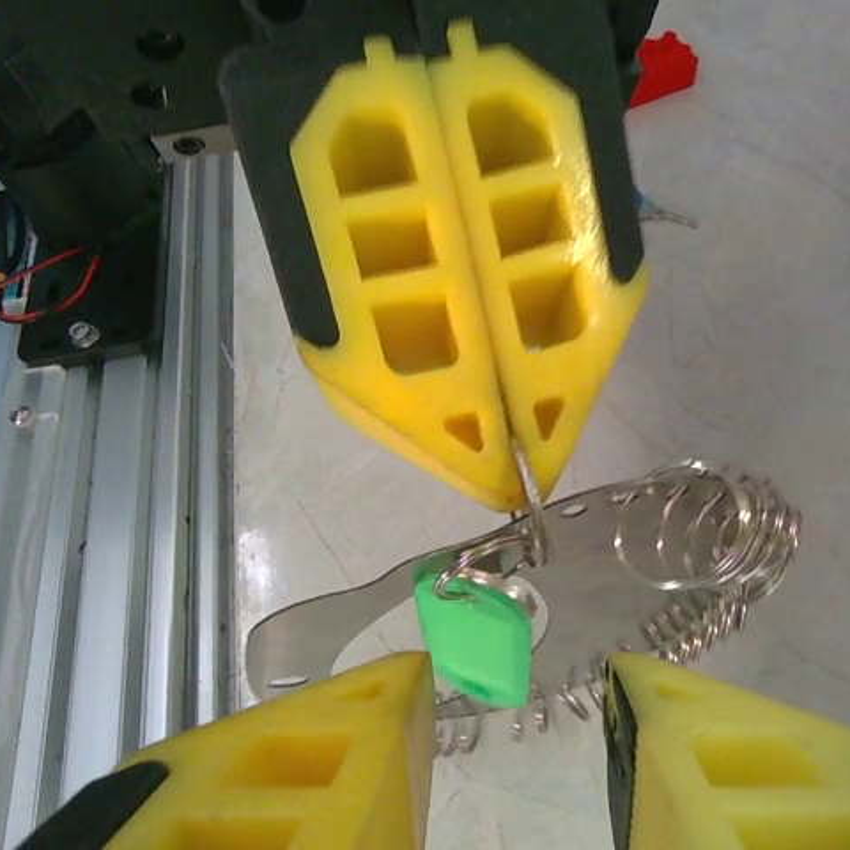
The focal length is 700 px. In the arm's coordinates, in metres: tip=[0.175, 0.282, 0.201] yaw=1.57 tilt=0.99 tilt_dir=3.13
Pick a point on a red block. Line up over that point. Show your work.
Red block: pixel (668, 61)
Going straight down, the gripper lands at: (510, 784)
Gap right in the image: about 0.103 m
Gap up in the image: about 0.402 m
Image right, in the arm's axes = (cos(yaw), sin(yaw)) = (cos(1.57), sin(1.57)) = (0.001, 1.000)
Image up, in the arm's axes = (-sin(yaw), cos(yaw)) = (-1.000, 0.001)
Move = gap right * image right + gap up * image up = 0.103 * (0.001, 1.000) + 0.402 * (-1.000, 0.001) = (-0.402, 0.103) m
Goal = tip + move = (0.175, 0.282) + (-0.402, 0.103) = (-0.227, 0.385) m
Length of the move = sqrt((-0.402)^2 + 0.103^2) = 0.415 m
Lined up to begin with (within 0.02 m)? 0.415 >= 0.02, so no
